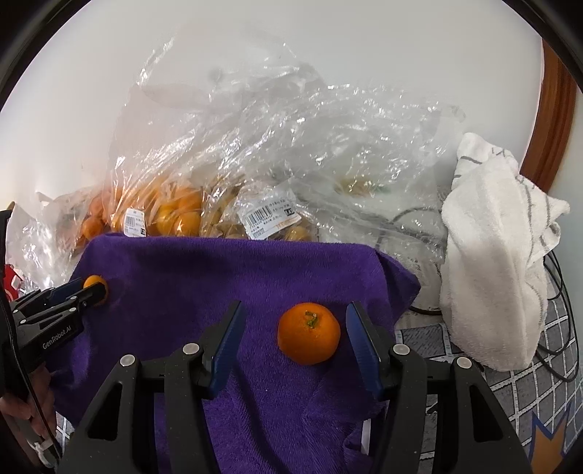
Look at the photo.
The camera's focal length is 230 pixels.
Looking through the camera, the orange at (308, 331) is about 13.0 cm away.
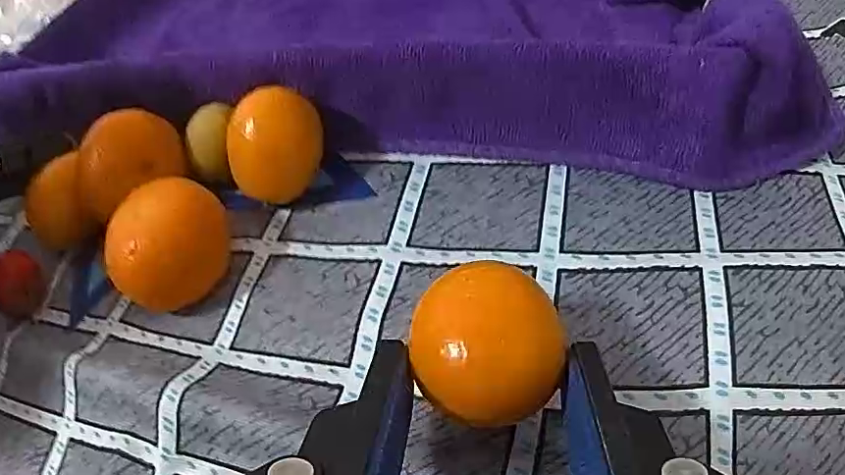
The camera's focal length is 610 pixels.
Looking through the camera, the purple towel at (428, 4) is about 25.6 cm away.
